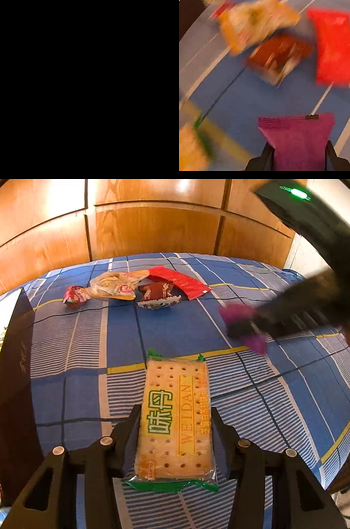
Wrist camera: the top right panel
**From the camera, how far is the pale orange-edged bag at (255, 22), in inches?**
The pale orange-edged bag at (255, 22) sits about 7.0 in away.

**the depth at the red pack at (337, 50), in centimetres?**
I'd say 16.5 cm.

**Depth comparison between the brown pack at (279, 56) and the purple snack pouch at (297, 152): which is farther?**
The brown pack.

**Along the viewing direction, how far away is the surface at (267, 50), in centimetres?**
15.7 cm, roughly.

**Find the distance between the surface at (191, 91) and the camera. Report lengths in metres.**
Close to 0.188 m.

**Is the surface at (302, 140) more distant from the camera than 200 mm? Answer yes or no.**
no

